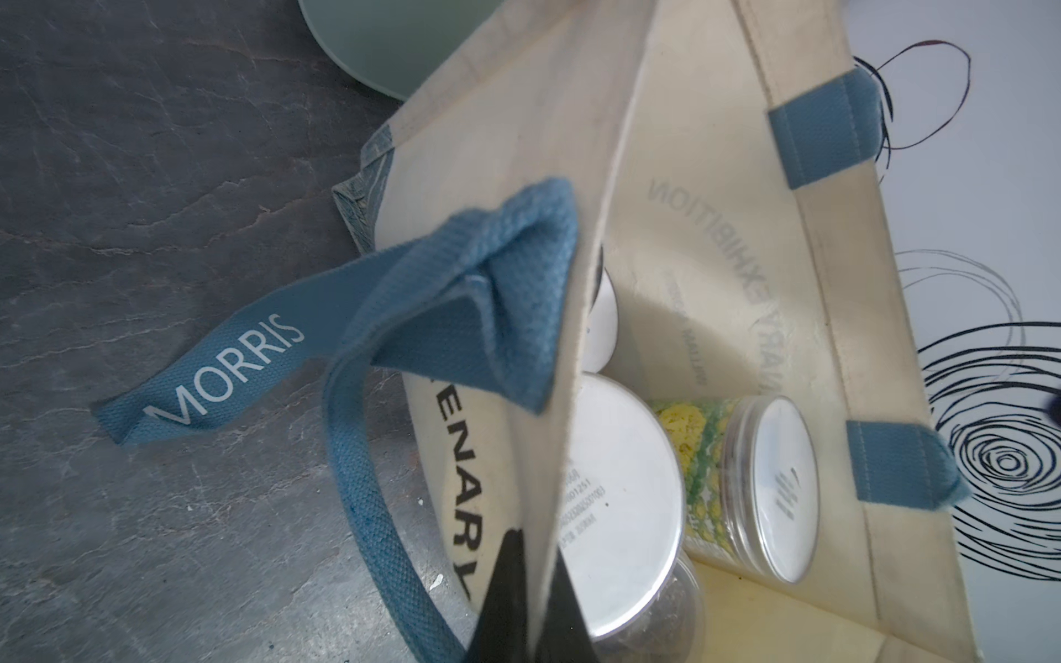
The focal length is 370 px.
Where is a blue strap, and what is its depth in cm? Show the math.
Pixel: (826, 125)
Endpoints: (814, 89), (845, 168)
Apparent size = sqrt((845 - 814)^2 + (168 - 89)^2) = 85 px
Actual size: about 3.8 cm
Depth = focal length * actual size / apparent size = 370 * 3.8 / 85 = 16.5 cm
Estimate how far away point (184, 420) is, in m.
0.192
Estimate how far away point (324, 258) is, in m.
0.242
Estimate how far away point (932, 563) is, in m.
0.182
